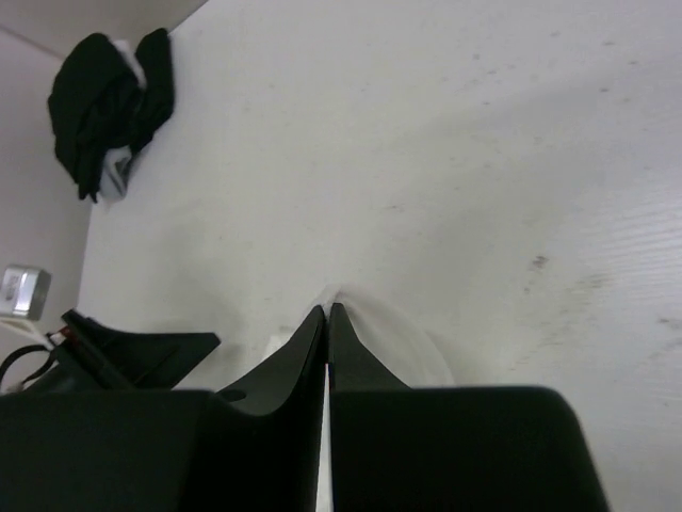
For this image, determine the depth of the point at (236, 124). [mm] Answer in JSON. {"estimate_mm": 475}
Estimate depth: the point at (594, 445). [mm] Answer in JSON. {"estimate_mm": 218}
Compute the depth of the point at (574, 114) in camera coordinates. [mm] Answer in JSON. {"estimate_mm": 251}
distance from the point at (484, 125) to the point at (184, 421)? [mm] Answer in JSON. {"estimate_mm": 296}
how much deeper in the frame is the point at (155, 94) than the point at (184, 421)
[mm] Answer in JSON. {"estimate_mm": 539}
